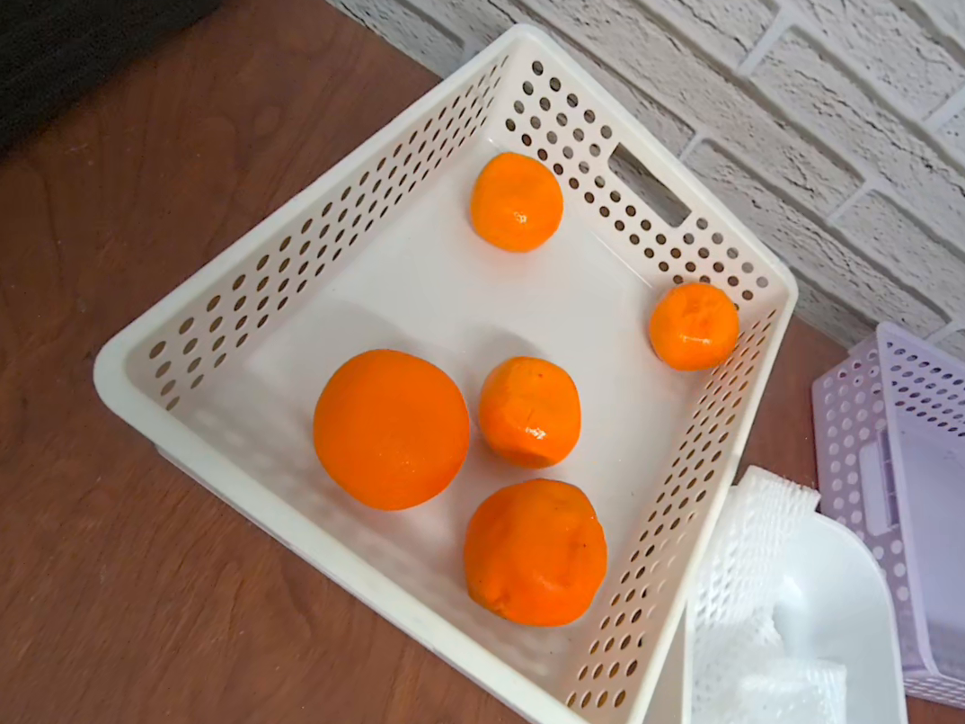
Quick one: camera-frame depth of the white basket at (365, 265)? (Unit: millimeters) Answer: Maybe 376 millimeters.
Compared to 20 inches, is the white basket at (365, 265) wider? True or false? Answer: false
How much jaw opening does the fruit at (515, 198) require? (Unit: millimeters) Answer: Something like 58 millimeters.
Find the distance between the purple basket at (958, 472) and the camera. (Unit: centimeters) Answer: 58.8 centimeters from the camera.
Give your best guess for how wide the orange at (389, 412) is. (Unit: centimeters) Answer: About 7.3 centimeters.
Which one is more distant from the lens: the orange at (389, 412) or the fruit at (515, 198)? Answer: The fruit is farther.
